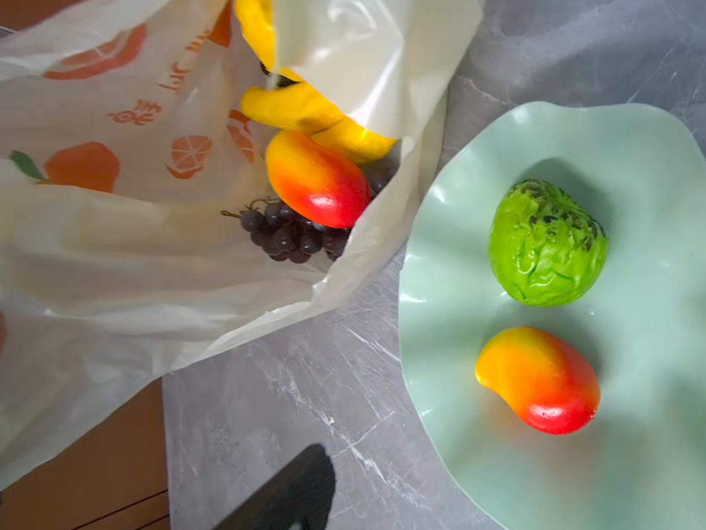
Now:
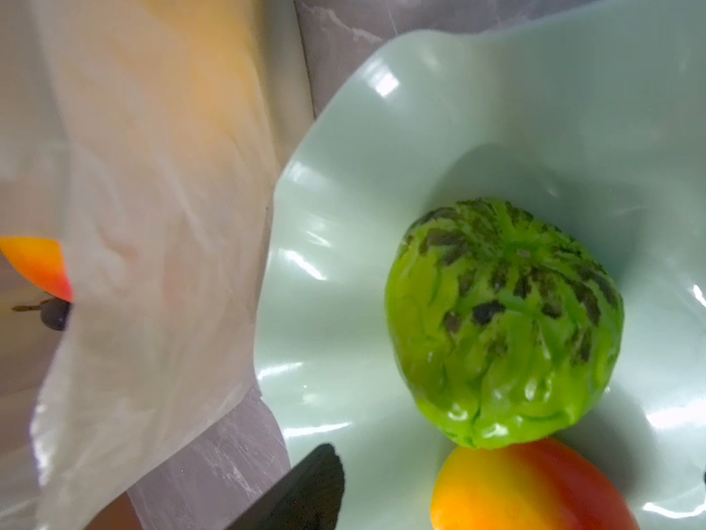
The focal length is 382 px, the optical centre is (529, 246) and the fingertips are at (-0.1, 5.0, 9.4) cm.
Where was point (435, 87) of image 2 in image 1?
[543, 126]
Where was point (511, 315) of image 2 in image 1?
[559, 222]
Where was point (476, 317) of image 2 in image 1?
[544, 219]
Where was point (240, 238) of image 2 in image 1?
[408, 183]
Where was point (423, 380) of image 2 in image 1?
[512, 247]
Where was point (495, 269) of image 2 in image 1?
[554, 206]
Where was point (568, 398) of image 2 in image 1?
[577, 270]
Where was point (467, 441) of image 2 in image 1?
[521, 292]
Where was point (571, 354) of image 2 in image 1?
[582, 245]
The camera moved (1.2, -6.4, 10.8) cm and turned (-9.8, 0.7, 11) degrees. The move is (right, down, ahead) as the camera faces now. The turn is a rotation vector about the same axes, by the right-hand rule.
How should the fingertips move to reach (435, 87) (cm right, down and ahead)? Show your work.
Match in image 1: (543, 126)
Lens distortion: small
Without the rotation = (543, 126) rotated by (9.8, -0.7, -11) degrees = (508, 50)
Shift in x = 508 − 435 = 73 px
Pixels from centre = 508 − 529 = -21 px
Depth = (focal length × move right − pixels from centre × move ahead) / shift = (382 × 1.2 − (-21) × 10.8) / 73 = (458.4 − (-226.8)) / 73 = 685.2 / 73 = 9.4 cm
Right of the camera ≈ -2.3 cm
Down from the camera ≈ -3.7 cm
From the fingertips = (right, down, depth) − fingertips = (-2.3, -3.7, 9.4) − (-0.1, 5.0, 9.4) = (-2.2, -8.7, 0.0) cm
Between the fingers? no
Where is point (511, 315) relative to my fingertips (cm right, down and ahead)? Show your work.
Match in image 1: (559, 222)
Lens distortion: small
Without the rotation = (559, 222) rotated by (9.8, -0.7, -11) degrees = (543, 150)
Shift in y = 150 − 315 = -165 px
Pixels from centre = 150 − 246 = -96 px
Depth = (focal length × move down − pixels from centre × move ahead) / shift = (382 × (-6.4) − (-96) × 10.8) / (-165) = (-2444.8 − (-1036.8)) / (-165) = -1408 / (-165) = 8.5 cm
Right of the camera = (x − centre x) × depth / focal length = (511 − 529) × 8.5 / 382 = -0.4 cm
Down from the camera = (y − centre y) × depth / focal length = (315 − 246) × 8.5 / 382 = 1.5 cm
From the fingertips = (right, down, depth) − fingertips = (-0.4, 1.5, 8.5) − (-0.1, 5.0, 9.4) = (-0.3, -3.5, -0.9) cm
Between the fingers? no
